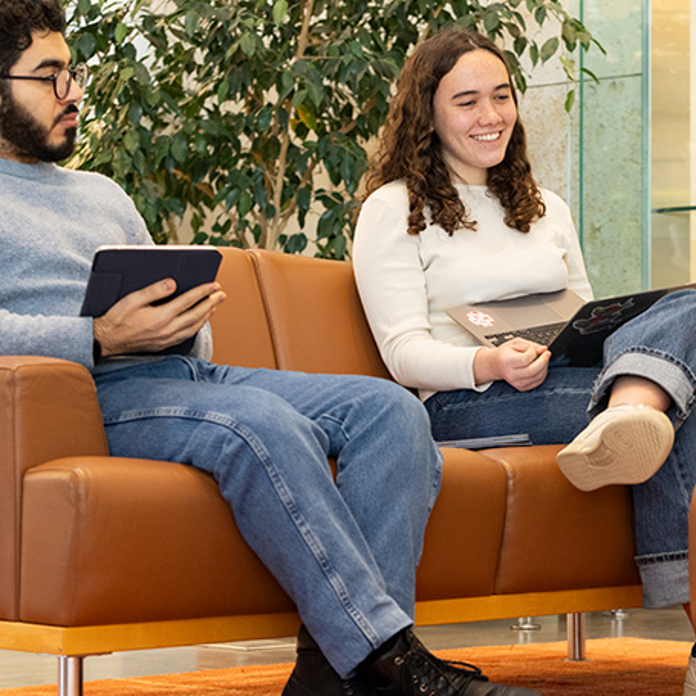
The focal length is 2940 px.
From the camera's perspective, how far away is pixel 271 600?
4228mm

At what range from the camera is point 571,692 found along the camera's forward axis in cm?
514

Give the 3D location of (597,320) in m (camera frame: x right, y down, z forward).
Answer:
(0.41, -0.05, 4.86)

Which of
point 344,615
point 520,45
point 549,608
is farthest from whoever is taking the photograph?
point 520,45

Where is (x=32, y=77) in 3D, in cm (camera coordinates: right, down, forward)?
(-50, -43, 465)

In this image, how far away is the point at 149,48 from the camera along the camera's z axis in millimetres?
8448

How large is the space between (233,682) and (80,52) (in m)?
2.46

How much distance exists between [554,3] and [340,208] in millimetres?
769

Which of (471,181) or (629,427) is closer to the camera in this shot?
(629,427)

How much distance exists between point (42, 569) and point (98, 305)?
1.56 feet

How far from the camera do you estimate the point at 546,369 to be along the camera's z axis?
5.11 metres

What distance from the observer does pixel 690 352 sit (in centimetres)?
459

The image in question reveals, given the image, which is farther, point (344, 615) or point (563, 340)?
point (563, 340)

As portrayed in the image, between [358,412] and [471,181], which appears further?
[471,181]

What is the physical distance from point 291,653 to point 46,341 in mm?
2534

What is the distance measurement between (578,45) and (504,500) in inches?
160

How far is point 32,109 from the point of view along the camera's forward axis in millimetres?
4629

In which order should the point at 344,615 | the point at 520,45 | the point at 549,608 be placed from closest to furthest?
the point at 344,615
the point at 549,608
the point at 520,45

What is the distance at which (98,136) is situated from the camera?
7.92 m

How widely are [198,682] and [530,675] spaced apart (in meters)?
0.64

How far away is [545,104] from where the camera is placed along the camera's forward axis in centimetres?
851

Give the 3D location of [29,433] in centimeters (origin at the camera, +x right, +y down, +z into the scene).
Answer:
(-43, 11, 394)

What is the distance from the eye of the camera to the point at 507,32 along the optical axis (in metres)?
8.69
